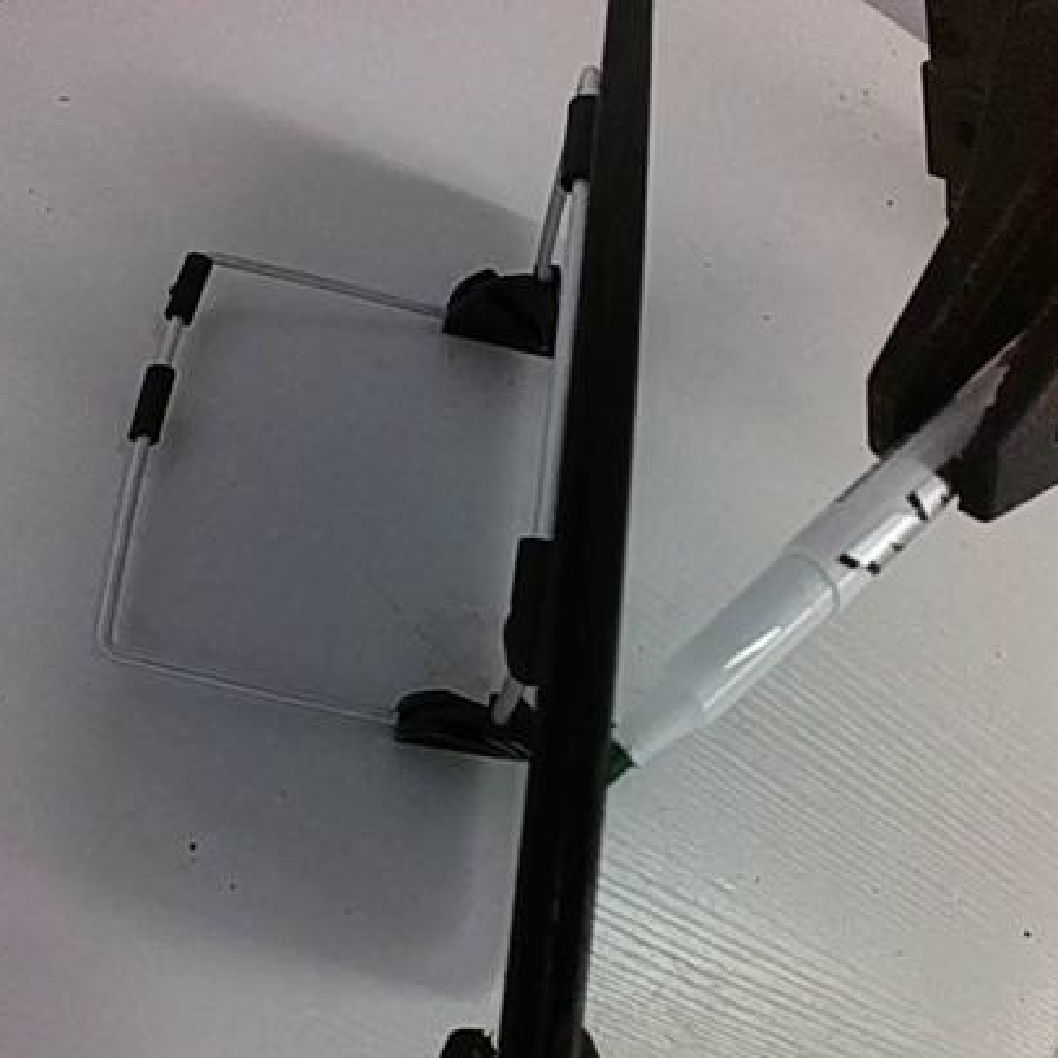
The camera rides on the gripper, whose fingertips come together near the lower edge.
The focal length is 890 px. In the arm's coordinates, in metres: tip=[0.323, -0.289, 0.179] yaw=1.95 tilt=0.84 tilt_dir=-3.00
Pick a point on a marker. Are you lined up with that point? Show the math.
Marker: pixel (840, 552)
Where the gripper would land, going straight down: (385, 973)
Offset right in the image ≈ 0.031 m
Offset up in the image ≈ 0.056 m
Image right, in the arm's axes = (cos(yaw), sin(yaw)) = (cos(1.95), sin(1.95)) = (-0.370, 0.929)
Image up, in the arm's axes = (-sin(yaw), cos(yaw)) = (-0.929, -0.370)
Move = offset right · image right + offset up · image up = 0.031 · (-0.370, 0.929) + 0.056 · (-0.929, -0.370) = (-0.063, 0.008) m
Goal = tip + move = (0.323, -0.289) + (-0.063, 0.008) = (0.260, -0.281) m
Length of the move = √((-0.063)² + 0.008²) = 0.064 m
Lined up (within 0.02 m)? 0.064 ≥ 0.02, so no
